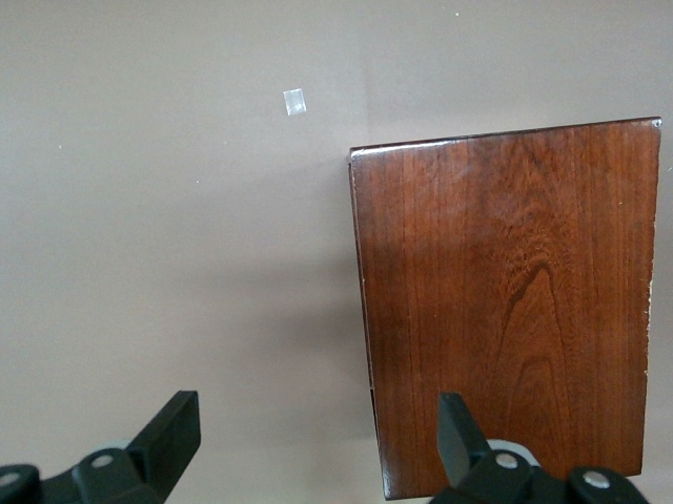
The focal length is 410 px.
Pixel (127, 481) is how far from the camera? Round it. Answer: 10 centimeters
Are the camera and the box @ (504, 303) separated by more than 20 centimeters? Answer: Yes
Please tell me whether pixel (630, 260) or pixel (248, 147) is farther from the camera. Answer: Pixel (248, 147)
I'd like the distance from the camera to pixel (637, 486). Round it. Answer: 64 centimeters
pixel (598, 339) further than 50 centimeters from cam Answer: No
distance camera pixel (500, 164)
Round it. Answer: 34 centimeters
